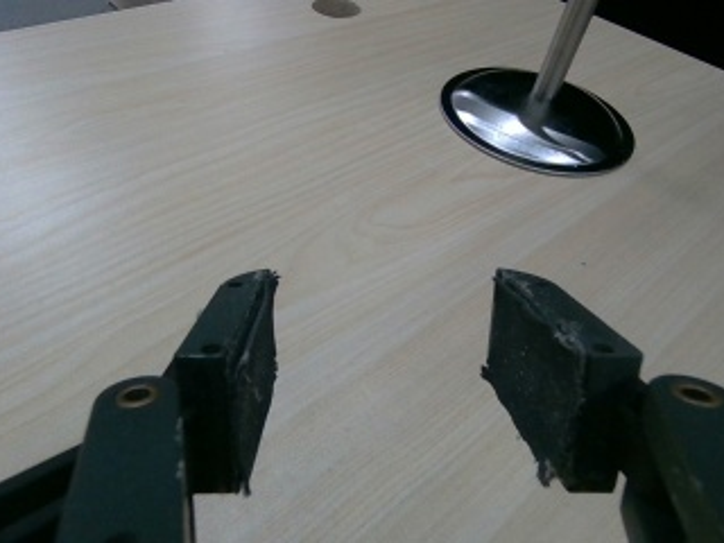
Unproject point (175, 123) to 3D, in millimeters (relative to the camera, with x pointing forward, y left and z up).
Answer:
(323, 125, 99)

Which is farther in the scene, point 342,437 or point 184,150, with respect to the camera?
point 184,150

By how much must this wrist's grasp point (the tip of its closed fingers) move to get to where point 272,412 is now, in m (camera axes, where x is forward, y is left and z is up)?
(0.088, 0.043, -0.051)

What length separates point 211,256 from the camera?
0.252m

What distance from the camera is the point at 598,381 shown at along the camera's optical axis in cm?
7.2

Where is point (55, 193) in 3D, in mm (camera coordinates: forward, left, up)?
(265, 171, 43)

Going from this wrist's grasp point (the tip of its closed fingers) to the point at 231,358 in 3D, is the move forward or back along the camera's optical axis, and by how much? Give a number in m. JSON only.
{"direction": "back", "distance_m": 0.042}

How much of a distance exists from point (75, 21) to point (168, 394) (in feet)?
1.481

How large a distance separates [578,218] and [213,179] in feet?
0.747

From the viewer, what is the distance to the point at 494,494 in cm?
19.4

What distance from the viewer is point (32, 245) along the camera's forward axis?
0.787 ft

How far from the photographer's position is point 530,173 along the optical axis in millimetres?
341

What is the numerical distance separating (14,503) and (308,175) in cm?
26.3

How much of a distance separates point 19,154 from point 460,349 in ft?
0.905

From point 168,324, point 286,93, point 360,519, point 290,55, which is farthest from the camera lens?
point 290,55

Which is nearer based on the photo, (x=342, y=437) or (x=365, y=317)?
(x=342, y=437)

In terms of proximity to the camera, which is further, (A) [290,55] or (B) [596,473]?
(A) [290,55]

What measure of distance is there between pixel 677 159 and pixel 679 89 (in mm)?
125

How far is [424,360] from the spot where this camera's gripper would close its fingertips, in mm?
123

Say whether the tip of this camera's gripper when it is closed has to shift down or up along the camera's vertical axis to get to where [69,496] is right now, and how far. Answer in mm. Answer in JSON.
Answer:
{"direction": "down", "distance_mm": 17}

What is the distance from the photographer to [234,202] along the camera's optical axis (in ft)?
0.922

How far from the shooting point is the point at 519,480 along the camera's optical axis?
199mm

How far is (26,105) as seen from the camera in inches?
12.36

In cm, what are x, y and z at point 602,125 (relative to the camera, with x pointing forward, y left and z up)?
(37.3, -18.0, 10.9)

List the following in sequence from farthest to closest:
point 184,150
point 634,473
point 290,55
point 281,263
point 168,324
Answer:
point 290,55
point 184,150
point 281,263
point 168,324
point 634,473

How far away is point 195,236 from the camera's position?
0.259 m

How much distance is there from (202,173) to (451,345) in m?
0.178
